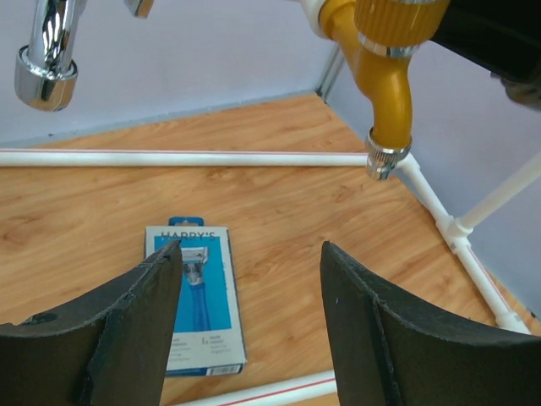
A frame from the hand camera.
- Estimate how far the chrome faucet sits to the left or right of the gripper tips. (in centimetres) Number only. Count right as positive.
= -8.9
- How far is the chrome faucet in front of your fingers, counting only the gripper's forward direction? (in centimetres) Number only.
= 6.4
